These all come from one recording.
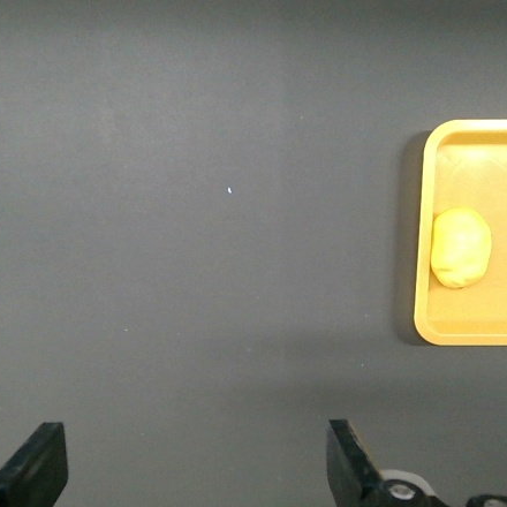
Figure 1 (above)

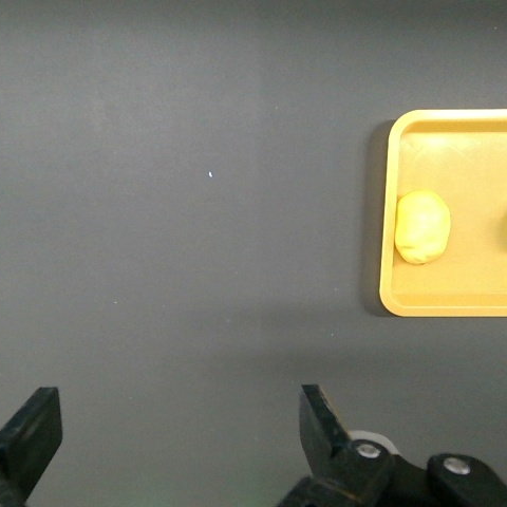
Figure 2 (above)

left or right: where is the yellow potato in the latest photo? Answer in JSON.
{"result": "right"}
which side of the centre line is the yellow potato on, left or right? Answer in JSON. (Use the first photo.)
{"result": "right"}
